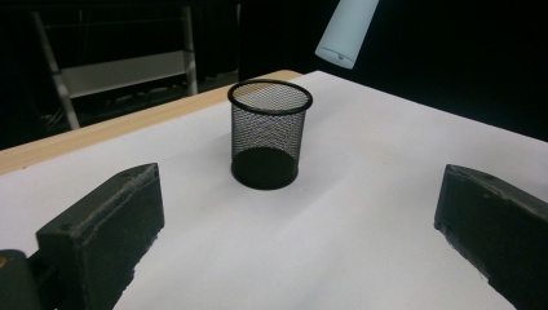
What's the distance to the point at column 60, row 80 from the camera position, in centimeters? ~133.3 centimeters
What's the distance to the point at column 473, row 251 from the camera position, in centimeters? ~7.3 centimeters
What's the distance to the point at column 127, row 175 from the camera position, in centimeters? ~7.7 centimeters
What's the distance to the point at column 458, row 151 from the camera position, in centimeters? ~42.9 centimeters
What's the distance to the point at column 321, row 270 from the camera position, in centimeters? ~24.3 centimeters
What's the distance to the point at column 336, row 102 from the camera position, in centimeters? ~54.4 centimeters
